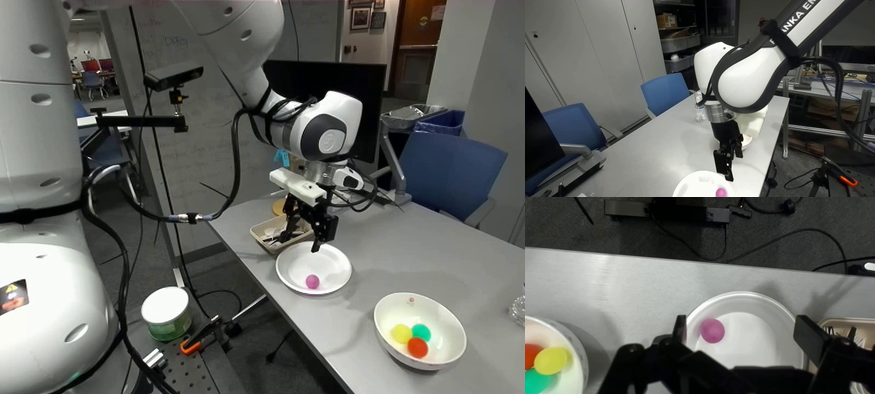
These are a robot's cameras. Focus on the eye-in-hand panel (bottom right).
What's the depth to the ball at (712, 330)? ~31.8 centimeters
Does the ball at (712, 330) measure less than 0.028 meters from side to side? no
